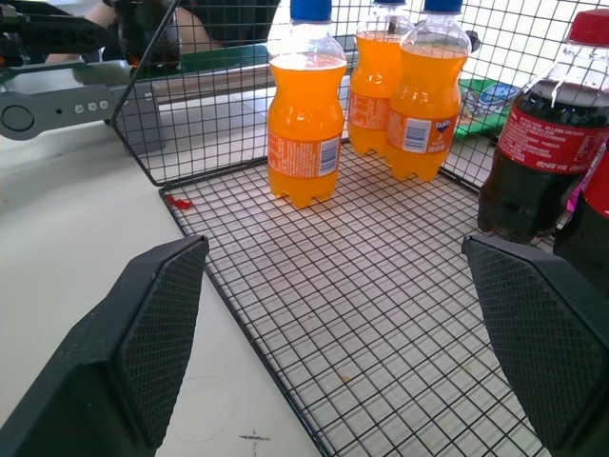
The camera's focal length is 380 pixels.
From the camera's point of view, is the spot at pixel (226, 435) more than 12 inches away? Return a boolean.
False
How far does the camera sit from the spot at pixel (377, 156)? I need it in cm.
42.0
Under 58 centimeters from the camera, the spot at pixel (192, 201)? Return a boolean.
True
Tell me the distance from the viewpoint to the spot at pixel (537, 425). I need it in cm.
7.1
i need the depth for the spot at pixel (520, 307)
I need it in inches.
3.0
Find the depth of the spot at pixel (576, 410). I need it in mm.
62
